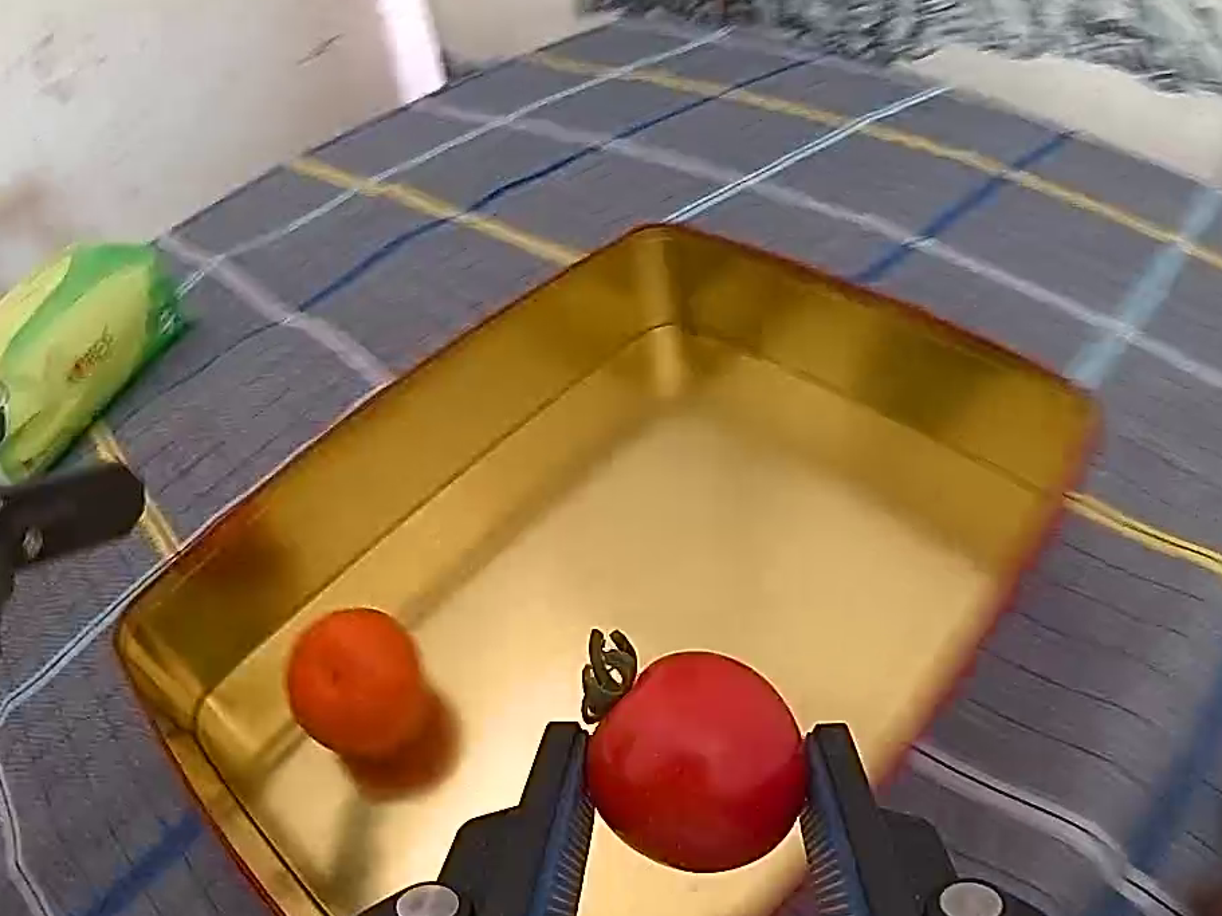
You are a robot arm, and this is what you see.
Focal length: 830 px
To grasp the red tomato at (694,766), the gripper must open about 3 cm.
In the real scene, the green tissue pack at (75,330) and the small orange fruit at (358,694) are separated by 27 cm, point to point.
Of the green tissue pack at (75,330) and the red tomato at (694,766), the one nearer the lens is the red tomato.
